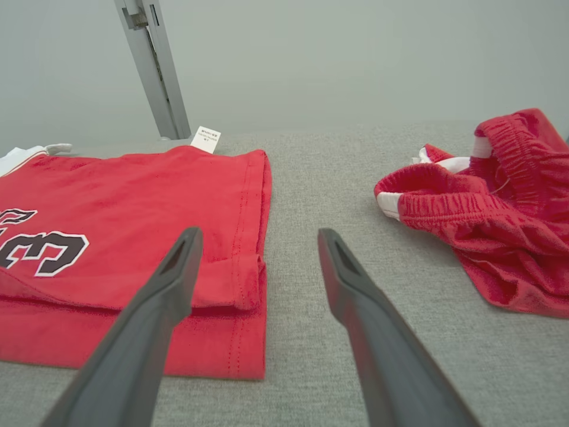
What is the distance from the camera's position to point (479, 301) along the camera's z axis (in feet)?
0.61

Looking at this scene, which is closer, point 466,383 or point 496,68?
point 466,383

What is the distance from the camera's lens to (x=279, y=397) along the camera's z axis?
14.7 cm

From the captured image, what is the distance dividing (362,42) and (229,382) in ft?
2.10

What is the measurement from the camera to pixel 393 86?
25.78 inches

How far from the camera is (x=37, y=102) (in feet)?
1.93

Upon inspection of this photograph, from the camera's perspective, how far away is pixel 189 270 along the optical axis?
0.283ft

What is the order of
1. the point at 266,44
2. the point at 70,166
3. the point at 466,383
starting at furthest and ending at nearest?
the point at 266,44
the point at 70,166
the point at 466,383

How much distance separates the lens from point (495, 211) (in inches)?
7.14

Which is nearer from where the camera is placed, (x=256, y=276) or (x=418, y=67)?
(x=256, y=276)

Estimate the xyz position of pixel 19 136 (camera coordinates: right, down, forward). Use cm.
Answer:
(-64.4, -18.8, 62.7)

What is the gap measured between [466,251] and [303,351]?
0.411 ft

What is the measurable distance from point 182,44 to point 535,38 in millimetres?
706

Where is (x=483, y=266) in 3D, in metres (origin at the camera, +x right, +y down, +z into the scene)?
(0.124, 0.033, 0.196)

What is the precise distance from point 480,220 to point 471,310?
0.05 m

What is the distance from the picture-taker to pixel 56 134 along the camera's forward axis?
63.7 centimetres

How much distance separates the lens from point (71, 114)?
2.010 ft

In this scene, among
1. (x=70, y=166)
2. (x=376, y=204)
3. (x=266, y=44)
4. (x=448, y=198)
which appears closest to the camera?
(x=448, y=198)

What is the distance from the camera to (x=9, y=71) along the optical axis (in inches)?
21.20

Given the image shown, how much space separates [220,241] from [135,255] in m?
0.07

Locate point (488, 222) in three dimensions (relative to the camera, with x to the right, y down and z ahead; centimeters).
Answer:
(11.7, 0.5, 18.1)

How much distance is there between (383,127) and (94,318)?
1.203 ft

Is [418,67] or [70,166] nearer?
[70,166]
